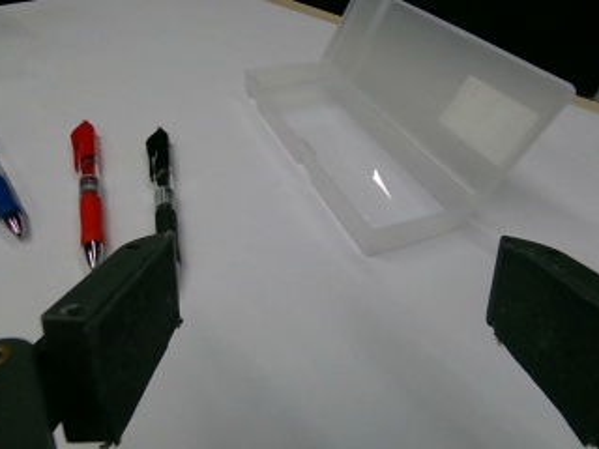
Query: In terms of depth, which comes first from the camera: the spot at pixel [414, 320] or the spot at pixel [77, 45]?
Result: The spot at pixel [414, 320].
